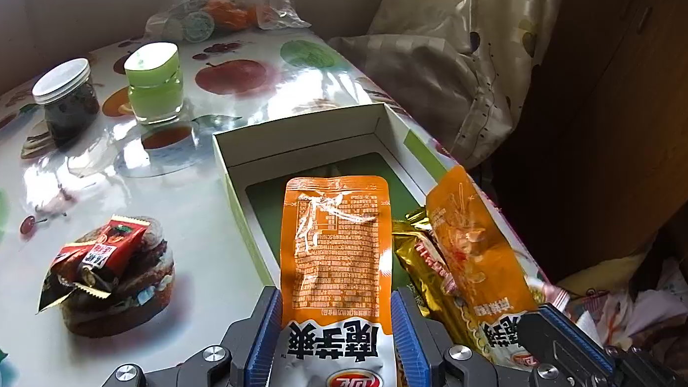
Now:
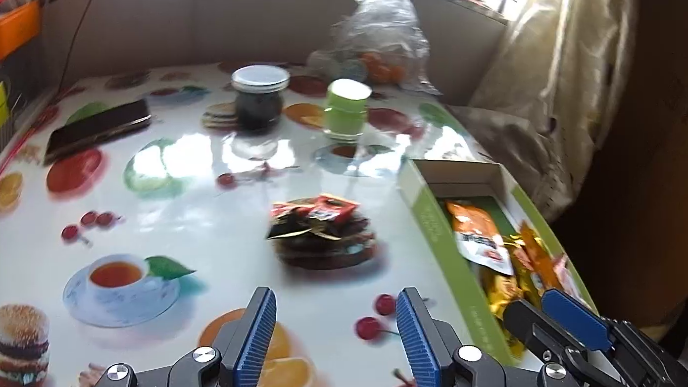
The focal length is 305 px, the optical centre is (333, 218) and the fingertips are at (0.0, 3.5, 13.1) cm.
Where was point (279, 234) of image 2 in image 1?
[49, 302]
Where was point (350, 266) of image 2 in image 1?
[140, 324]
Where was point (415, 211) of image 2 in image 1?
[232, 211]
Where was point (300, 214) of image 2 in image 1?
[73, 264]
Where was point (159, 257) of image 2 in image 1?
out of view
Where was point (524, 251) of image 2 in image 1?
[432, 242]
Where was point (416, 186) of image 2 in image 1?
[224, 174]
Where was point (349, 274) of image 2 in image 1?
[137, 338]
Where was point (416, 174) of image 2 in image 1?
[220, 158]
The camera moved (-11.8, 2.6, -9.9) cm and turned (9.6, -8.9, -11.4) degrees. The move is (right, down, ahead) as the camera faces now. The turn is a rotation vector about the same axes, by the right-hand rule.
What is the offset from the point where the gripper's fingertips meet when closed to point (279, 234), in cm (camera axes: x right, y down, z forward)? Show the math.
In image 1: (49, 302)
Lens distortion: too large to triangulate
Depth ≈ 23.3 cm
Right of the camera = (x - centre x) × depth / focal length = (279 - 333) × 23.3 / 305 = -4.1 cm
Down from the camera = (y - centre y) × depth / focal length = (234 - 218) × 23.3 / 305 = 1.2 cm
From the fingertips = (right, down, depth) - fingertips = (-4.1, 1.2, 23.3) - (0.0, 3.5, 13.1) = (-4.1, -2.3, 10.2) cm
Is that point where the fingertips would close? no
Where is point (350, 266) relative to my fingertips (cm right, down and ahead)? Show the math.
In image 1: (140, 324)
Lens distortion: too large to triangulate
Depth ≈ 25.1 cm
Right of the camera = (x - centre x) × depth / focal length = (350 - 333) × 25.1 / 305 = 1.4 cm
Down from the camera = (y - centre y) × depth / focal length = (266 - 218) × 25.1 / 305 = 4.0 cm
From the fingertips = (right, down, depth) - fingertips = (1.4, 4.0, 25.1) - (0.0, 3.5, 13.1) = (1.4, 0.5, 12.0) cm
Is that point where the fingertips would close? no
